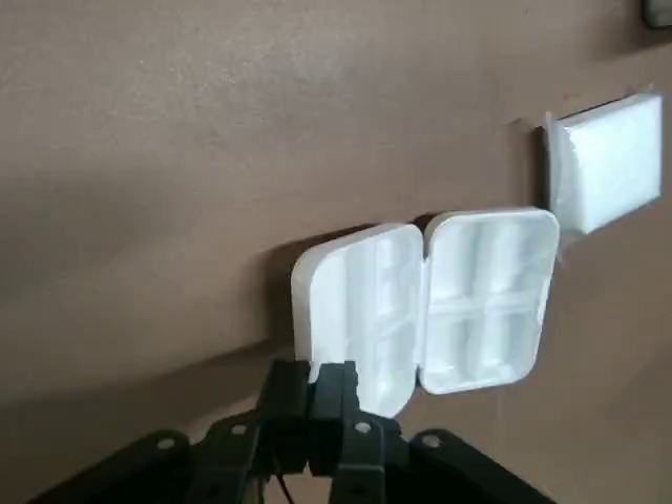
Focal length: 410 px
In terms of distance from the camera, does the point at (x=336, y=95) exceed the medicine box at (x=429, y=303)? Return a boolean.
false
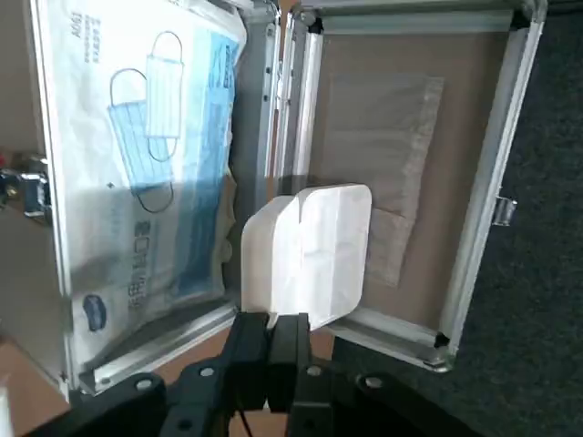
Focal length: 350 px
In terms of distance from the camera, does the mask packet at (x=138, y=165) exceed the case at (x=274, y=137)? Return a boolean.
false
